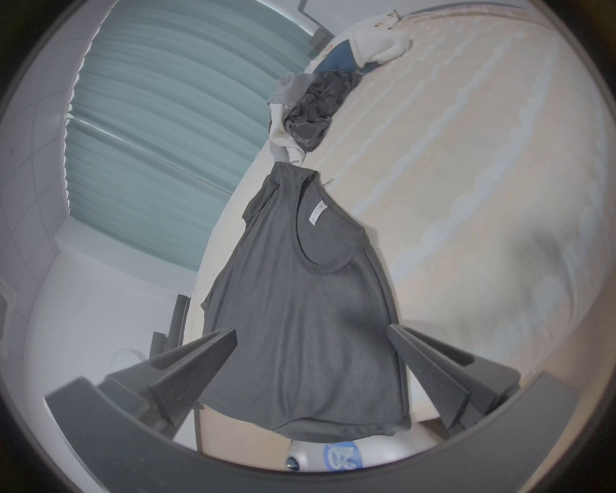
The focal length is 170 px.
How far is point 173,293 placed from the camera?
2.012 meters

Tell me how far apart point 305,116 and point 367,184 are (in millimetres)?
263

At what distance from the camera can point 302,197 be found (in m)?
0.260

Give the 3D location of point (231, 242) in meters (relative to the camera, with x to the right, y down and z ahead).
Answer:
(-0.294, -0.015, 0.603)

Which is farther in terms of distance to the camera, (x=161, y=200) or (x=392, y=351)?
(x=161, y=200)

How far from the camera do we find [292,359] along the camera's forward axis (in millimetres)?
150

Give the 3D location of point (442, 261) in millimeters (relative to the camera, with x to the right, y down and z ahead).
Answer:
(87, 9, 89)

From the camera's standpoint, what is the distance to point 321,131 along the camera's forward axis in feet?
0.983

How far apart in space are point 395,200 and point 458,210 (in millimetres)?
55

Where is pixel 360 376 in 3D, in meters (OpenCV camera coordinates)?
(0.037, 0.091, 0.095)

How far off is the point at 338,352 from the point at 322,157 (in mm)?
286

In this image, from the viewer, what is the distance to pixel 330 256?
165 mm

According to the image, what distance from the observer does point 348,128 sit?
0.806ft

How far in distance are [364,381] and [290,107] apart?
0.434 m

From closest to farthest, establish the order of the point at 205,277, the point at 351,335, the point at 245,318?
the point at 351,335, the point at 245,318, the point at 205,277

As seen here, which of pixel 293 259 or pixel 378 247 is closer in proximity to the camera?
pixel 378 247

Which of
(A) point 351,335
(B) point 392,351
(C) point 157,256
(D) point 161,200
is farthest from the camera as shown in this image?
(C) point 157,256

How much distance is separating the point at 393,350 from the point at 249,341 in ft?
0.698

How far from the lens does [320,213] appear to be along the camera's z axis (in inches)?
8.08

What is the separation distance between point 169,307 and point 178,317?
201mm

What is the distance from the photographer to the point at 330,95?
30.4 centimetres

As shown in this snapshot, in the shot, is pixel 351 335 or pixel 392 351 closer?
pixel 392 351

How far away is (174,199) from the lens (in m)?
1.498
